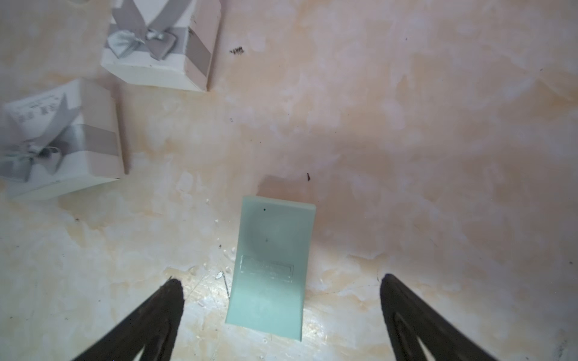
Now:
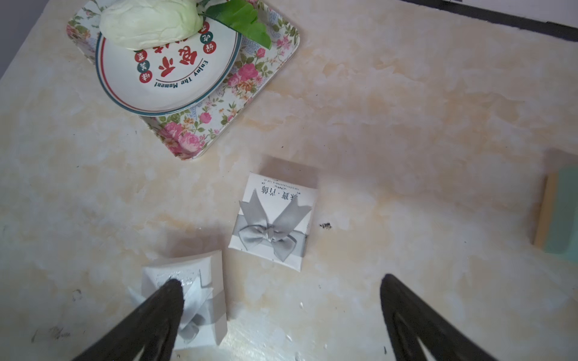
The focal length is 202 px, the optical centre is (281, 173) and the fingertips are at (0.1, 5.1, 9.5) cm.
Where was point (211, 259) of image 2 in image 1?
[81, 82]
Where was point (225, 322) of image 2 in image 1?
[121, 170]
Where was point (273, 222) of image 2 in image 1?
[150, 23]
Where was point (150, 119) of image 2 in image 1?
out of view
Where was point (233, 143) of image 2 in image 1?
out of view
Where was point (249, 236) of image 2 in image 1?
[119, 41]
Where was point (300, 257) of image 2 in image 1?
[185, 58]
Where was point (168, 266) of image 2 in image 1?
[29, 97]
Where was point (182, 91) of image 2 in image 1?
out of view
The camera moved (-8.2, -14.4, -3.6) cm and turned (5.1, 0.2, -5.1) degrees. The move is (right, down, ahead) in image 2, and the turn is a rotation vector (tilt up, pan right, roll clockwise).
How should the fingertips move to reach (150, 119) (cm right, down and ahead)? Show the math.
Same point in image 1: out of view, so can't triangulate
Depth: about 26.4 cm
Right of the camera: about -17.2 cm
Down from the camera: about -6.6 cm
Offset = (right, down, depth) - fingertips = (-17.2, -6.6, 26.4) - (0.1, 5.1, 9.5) = (-17.3, -11.7, 16.9) cm
Between the fingers? no
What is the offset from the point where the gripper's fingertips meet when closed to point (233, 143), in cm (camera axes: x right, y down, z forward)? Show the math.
Same point in image 1: out of view, so can't triangulate
Depth: about 25.5 cm
Right of the camera: about -6.0 cm
Down from the camera: about -3.6 cm
Offset = (right, down, depth) - fingertips = (-6.0, -3.6, 25.5) - (0.1, 5.1, 9.5) = (-6.1, -8.7, 16.0) cm
Between the fingers? no
